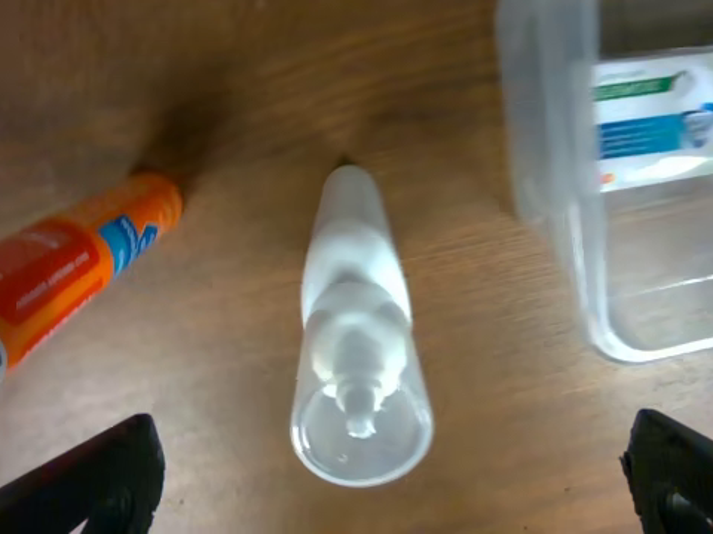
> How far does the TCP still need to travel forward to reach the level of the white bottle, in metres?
about 0.009 m
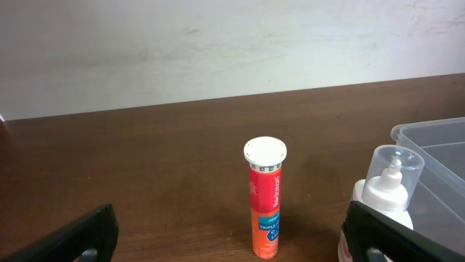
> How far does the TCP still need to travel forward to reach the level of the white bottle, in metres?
about 0.076 m
